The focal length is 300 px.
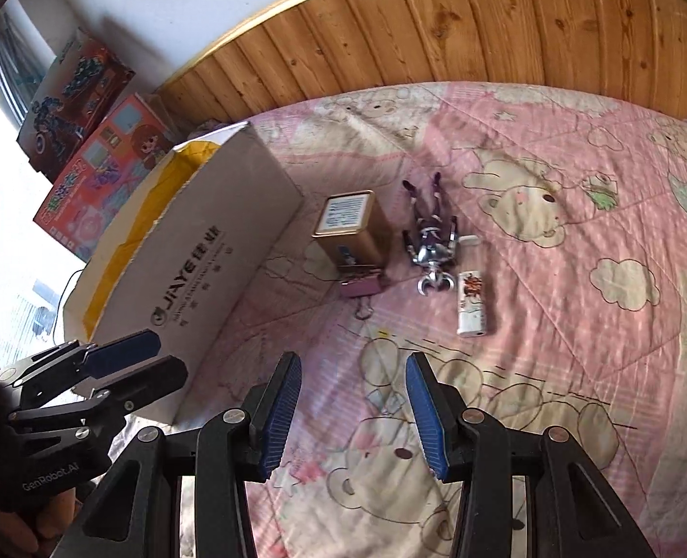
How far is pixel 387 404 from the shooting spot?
0.185m

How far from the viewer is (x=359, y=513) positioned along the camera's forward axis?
5.86 inches

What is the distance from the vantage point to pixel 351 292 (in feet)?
0.789

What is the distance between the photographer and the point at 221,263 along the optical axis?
0.270 meters

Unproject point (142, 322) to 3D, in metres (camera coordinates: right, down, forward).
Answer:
(-0.173, 0.037, 0.213)

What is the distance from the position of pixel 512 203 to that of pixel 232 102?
69.3cm

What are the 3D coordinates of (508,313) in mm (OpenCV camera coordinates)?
(112, 23, 180)

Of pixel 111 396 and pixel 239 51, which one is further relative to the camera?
pixel 239 51

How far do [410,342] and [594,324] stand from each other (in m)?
0.135

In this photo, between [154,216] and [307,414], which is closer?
[307,414]

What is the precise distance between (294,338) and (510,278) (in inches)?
7.00

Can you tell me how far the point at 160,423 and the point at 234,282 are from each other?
18.4 cm

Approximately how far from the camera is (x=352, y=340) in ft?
0.729

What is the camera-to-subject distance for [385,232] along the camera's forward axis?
0.246m

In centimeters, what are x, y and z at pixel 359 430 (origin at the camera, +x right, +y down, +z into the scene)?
(1.0, 10.2, 18.2)

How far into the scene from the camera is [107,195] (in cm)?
64.2

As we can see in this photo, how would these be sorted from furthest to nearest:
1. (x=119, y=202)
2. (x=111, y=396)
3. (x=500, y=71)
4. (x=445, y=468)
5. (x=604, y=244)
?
(x=119, y=202) → (x=500, y=71) → (x=604, y=244) → (x=111, y=396) → (x=445, y=468)

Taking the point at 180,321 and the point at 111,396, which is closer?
the point at 111,396

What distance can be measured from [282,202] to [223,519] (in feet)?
1.004

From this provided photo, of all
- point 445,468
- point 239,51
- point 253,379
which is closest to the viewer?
point 445,468

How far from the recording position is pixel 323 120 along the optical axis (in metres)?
0.449

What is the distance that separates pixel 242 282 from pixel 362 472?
0.707 feet

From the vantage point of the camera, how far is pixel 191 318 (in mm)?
256
